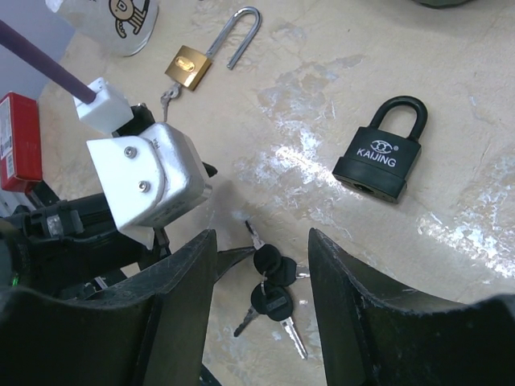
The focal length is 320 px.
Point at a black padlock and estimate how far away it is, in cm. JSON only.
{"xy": [376, 165], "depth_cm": 24.7}
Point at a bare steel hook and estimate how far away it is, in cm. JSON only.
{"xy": [228, 30], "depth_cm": 39.8}
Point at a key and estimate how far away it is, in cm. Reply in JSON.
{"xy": [288, 271], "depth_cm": 28.3}
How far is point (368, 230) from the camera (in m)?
0.265
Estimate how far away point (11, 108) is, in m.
0.555
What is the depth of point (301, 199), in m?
0.300
